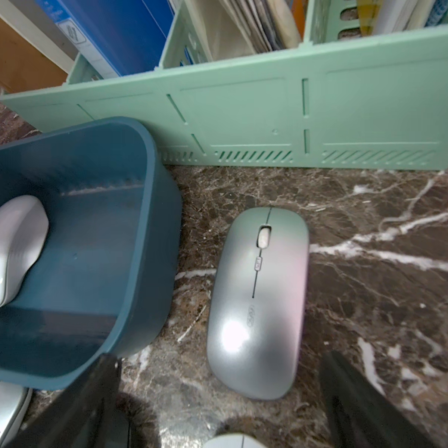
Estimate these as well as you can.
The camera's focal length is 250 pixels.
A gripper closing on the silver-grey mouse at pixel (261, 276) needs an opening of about 55mm.
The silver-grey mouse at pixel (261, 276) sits 152mm from the camera.
